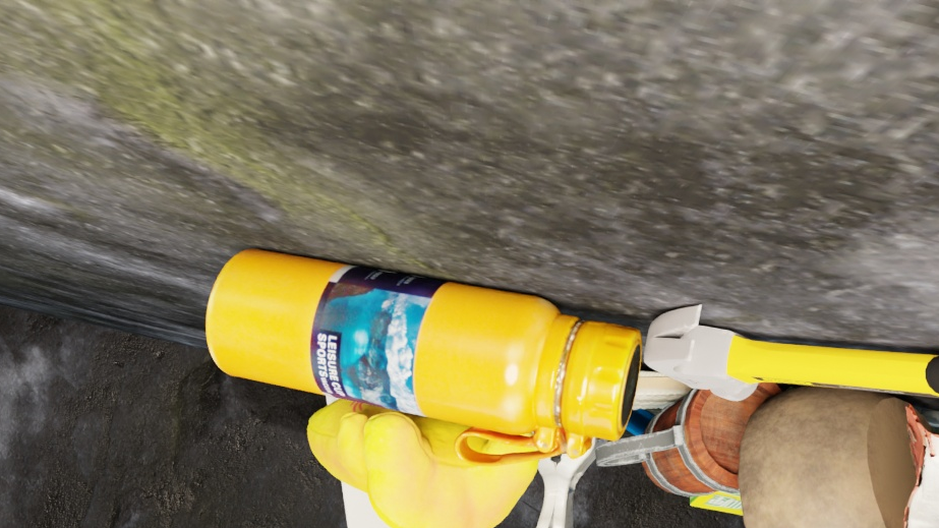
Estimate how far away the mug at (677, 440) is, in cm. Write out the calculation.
Edge pixels: (596, 463), (780, 388)
Actual span ≈ 14.0 cm
Apparent span = √((780 - 596)² + (463 - 388)²) = 199 px
Focal length ≈ 930 px
Depth = focal length · actual span / apparent span = 930 · 14.0 / 199 = 65.4 cm
